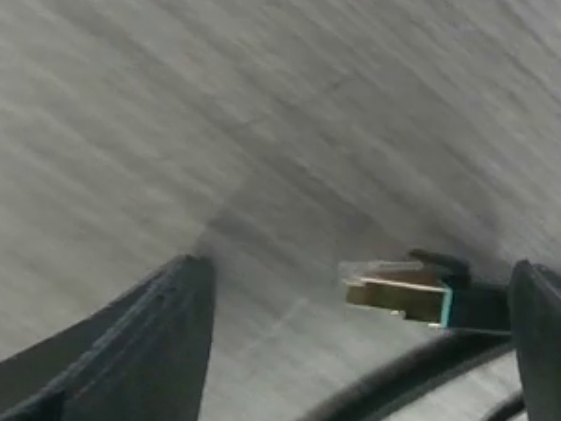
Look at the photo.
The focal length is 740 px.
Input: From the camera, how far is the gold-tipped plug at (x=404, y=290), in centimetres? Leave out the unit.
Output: 15
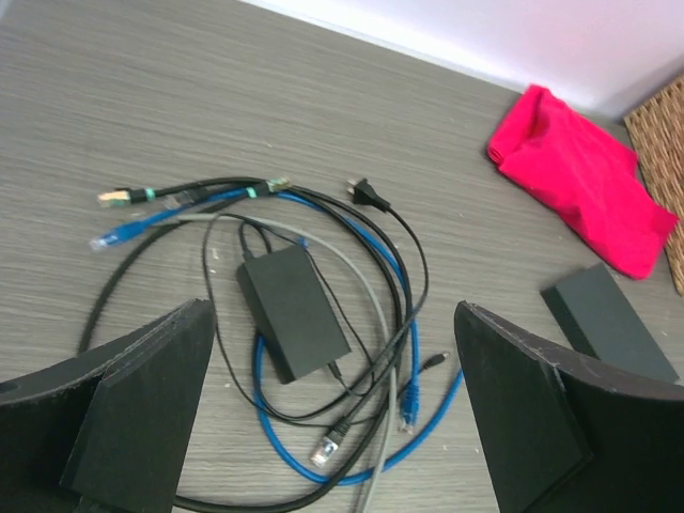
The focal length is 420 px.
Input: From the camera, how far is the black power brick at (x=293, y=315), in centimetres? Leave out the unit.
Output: 34
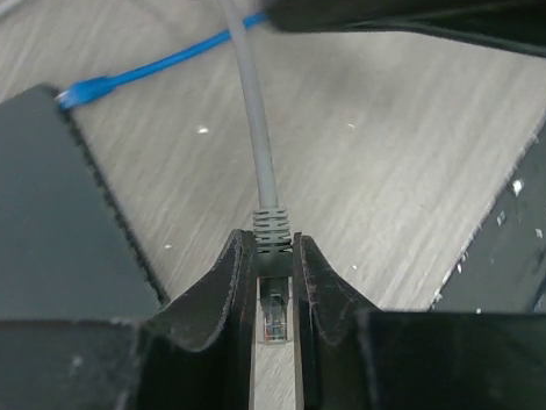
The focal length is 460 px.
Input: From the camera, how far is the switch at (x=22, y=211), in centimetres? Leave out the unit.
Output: 28
